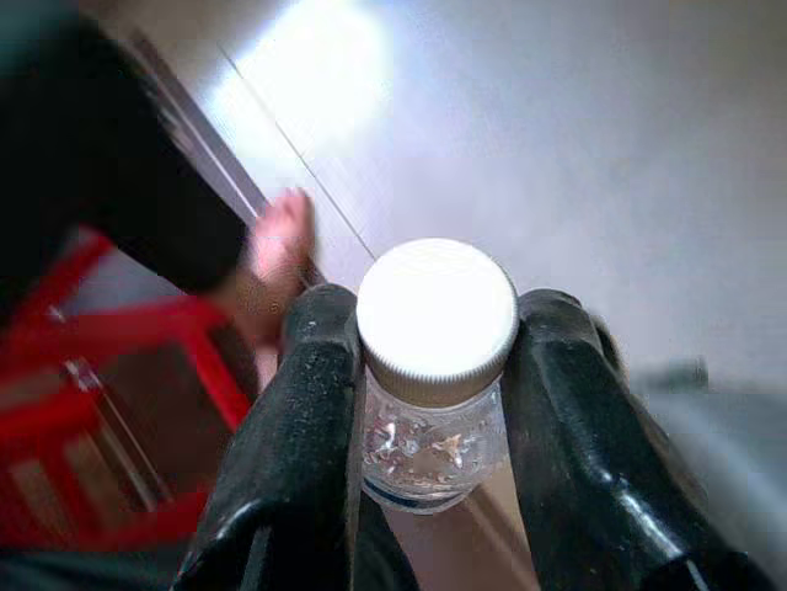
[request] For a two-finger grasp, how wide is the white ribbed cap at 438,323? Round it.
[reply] The physical width of the white ribbed cap at 438,323 comes out to 3 centimetres.
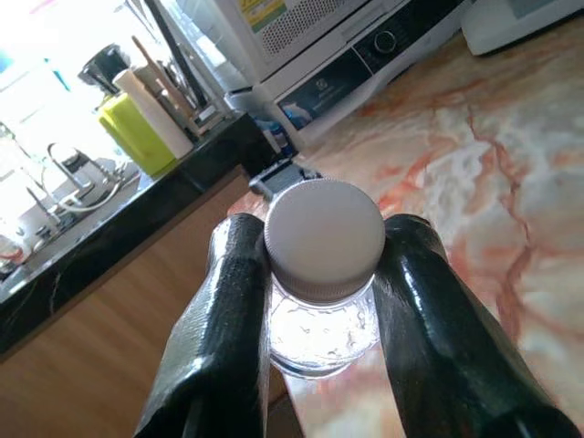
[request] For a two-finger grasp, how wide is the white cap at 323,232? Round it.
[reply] The physical width of the white cap at 323,232 comes out to 3 centimetres.
